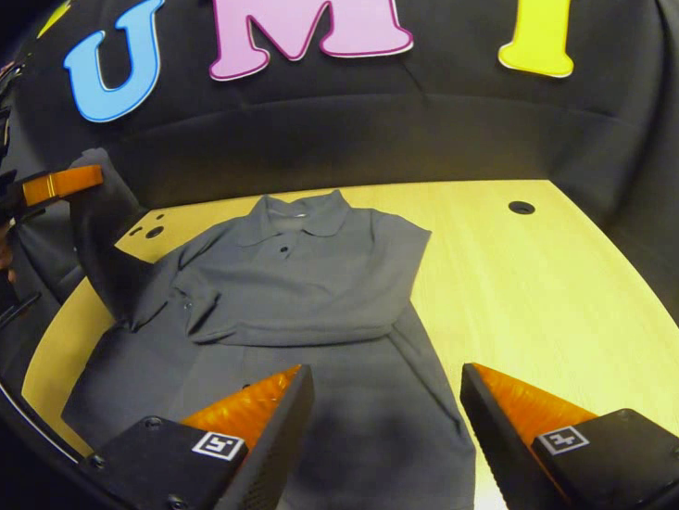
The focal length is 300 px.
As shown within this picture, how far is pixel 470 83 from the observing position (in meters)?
0.410

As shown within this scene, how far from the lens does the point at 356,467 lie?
190 mm

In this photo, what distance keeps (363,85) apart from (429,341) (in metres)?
0.467

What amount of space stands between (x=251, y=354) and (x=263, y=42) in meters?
0.537

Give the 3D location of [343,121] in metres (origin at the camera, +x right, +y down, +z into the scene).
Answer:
(0.001, -0.283, 0.510)

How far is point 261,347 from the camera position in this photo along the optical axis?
1.043 ft

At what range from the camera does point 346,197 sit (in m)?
0.621

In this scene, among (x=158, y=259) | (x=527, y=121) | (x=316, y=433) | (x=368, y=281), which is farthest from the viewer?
(x=158, y=259)

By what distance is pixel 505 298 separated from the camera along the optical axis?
32.4 cm

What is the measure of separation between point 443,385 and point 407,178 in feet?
1.653

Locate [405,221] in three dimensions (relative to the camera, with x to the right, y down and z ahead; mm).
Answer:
(110, -64, 486)

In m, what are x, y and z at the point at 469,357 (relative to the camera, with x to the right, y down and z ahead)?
(0.130, 0.122, 0.270)

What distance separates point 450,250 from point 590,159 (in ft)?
1.540

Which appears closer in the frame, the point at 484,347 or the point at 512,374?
the point at 512,374

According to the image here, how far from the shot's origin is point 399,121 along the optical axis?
49.8 centimetres

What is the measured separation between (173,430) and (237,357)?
0.254 m

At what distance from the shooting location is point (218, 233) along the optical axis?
22.20 inches

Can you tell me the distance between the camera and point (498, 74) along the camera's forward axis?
380 millimetres

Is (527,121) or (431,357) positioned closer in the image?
(431,357)

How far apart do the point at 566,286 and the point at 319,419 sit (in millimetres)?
352

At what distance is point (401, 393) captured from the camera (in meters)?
0.245

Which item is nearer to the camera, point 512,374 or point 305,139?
point 512,374

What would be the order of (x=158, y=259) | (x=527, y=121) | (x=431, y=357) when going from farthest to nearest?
(x=158, y=259), (x=527, y=121), (x=431, y=357)
